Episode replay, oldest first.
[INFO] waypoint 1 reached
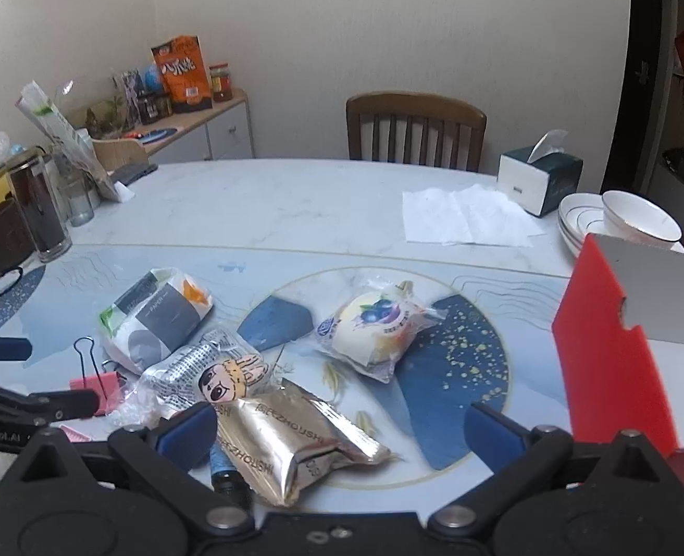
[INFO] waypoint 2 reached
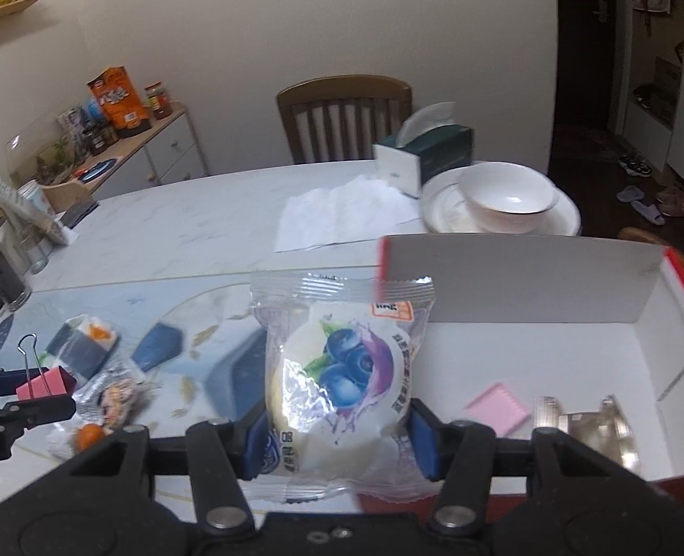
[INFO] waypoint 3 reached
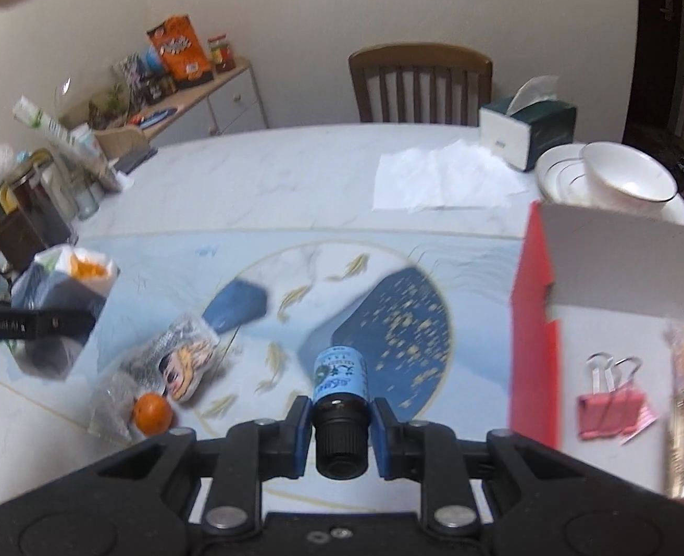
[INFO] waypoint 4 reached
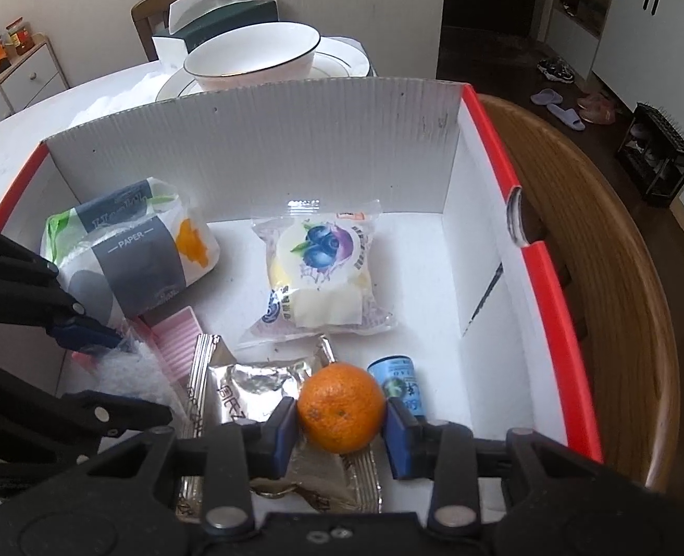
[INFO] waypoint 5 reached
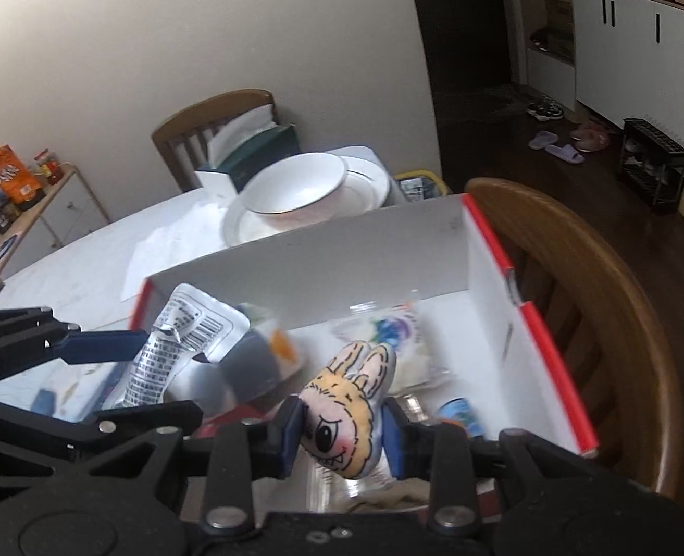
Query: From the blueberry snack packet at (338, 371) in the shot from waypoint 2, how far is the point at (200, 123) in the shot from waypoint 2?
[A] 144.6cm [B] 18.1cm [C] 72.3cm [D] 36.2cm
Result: A
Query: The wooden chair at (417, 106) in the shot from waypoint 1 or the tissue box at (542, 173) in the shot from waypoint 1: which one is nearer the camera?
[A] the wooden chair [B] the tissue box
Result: B
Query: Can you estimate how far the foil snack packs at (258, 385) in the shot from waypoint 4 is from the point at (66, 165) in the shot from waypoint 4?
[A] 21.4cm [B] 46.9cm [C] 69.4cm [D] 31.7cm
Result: A
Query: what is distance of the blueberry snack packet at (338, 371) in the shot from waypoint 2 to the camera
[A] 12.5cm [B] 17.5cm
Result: A
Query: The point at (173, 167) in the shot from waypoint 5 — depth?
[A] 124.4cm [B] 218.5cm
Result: A
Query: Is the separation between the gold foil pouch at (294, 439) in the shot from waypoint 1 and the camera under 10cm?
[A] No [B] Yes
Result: A
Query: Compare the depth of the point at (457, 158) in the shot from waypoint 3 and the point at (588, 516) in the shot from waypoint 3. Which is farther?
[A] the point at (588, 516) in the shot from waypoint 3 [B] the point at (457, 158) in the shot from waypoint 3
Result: B
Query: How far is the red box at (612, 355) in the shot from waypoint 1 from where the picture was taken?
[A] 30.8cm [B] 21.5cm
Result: B
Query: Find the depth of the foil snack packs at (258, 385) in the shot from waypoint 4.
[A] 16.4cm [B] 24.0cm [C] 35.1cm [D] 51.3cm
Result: A
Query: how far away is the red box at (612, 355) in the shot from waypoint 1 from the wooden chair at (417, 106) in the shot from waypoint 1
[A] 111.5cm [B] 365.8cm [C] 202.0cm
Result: A
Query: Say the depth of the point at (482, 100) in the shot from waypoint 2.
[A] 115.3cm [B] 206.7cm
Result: A
